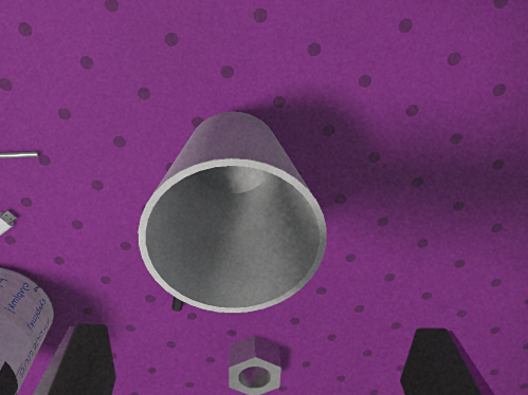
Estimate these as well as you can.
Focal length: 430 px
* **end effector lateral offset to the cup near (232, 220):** left: 0.009 metres
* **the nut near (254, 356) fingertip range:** 0.200 metres
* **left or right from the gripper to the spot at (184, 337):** left
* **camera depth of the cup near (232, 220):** 0.249 metres
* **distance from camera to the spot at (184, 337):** 0.332 metres
